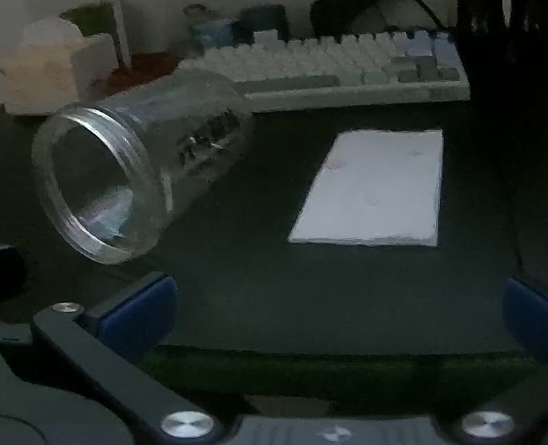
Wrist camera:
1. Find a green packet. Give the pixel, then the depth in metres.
not in frame
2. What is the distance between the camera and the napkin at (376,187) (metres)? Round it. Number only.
0.33
